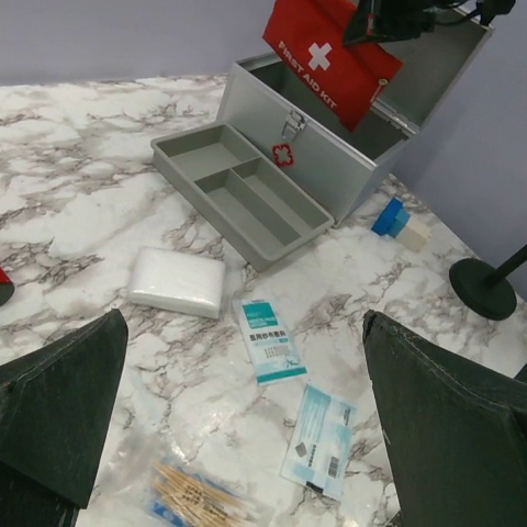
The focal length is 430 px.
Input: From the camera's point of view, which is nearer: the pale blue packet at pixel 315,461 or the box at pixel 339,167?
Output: The pale blue packet
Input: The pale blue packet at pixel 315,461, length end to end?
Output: 4 inches
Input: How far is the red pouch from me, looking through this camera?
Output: 21 inches
